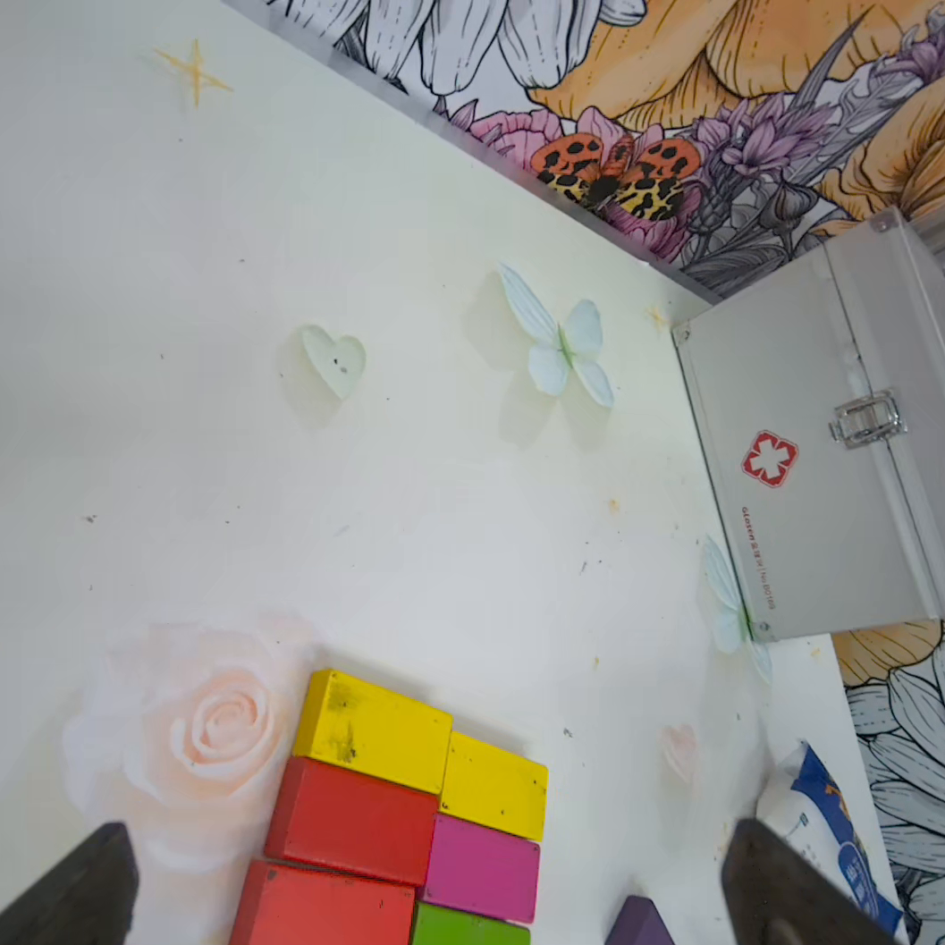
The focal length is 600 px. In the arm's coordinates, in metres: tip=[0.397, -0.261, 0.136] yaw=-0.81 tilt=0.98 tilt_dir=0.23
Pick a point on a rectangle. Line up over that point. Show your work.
Rectangle: at (322, 929)
Where the gripper would land: (188, 799)
Error right in the picture ≈ 0.043 m
Error up in the picture ≈ -0.039 m
Picture right, in the arm's axes = (cos(yaw), sin(yaw)) = (cos(-0.81), sin(-0.81)) = (0.689, -0.724)
Picture up, in the arm's axes = (-sin(yaw), cos(yaw)) = (0.724, 0.689)
Move = error right × picture right + error up × picture up = 0.043 × (0.689, -0.724) + (-0.039) × (0.724, 0.689) = (0.001, -0.058) m
New position = tip + move = (0.397, -0.261) + (0.001, -0.058) = (0.398, -0.319) m
Length of the move = √(0.001² + (-0.058)²) = 0.058 m
Lined up before the move (within 0.02 m)? 0.058 ≥ 0.02, so no
